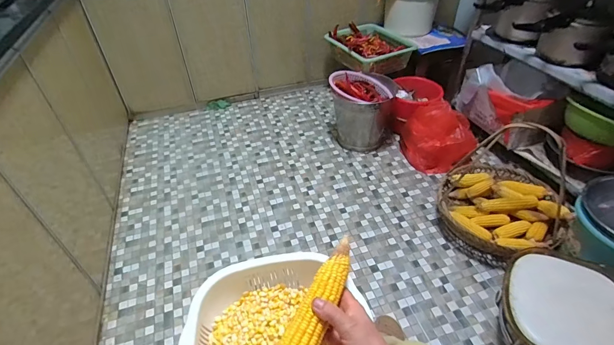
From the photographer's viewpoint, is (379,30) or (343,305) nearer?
(343,305)

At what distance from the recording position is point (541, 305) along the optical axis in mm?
893

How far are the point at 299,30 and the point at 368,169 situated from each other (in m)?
0.916

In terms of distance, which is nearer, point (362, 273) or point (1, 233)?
point (1, 233)

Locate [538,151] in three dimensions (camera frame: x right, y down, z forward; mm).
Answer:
(1008, -92, 1482)

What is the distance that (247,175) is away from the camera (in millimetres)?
1595

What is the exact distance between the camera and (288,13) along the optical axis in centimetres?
185.2

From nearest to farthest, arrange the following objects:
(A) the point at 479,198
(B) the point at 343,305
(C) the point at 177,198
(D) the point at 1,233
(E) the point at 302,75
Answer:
(B) the point at 343,305, (D) the point at 1,233, (A) the point at 479,198, (C) the point at 177,198, (E) the point at 302,75

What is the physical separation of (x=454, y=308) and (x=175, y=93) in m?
1.693

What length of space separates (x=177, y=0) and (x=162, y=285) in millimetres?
1282

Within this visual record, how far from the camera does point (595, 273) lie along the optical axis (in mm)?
924

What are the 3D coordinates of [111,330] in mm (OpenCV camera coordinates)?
(-627, 508, 1092)

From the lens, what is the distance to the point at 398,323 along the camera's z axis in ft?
3.514

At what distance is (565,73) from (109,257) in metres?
1.829

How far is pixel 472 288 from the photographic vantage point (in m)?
1.163

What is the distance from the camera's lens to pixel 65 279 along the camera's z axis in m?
0.943

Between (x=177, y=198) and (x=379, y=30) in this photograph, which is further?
(x=379, y=30)

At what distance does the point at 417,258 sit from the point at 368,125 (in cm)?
63.2

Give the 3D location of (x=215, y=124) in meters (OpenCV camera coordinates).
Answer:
(-0.508, -0.265, 1.895)

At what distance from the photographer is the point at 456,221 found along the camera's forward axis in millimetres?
1231

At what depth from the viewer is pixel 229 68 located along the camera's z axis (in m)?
1.936

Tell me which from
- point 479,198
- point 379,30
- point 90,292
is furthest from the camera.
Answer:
point 379,30

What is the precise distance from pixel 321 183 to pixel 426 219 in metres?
0.476
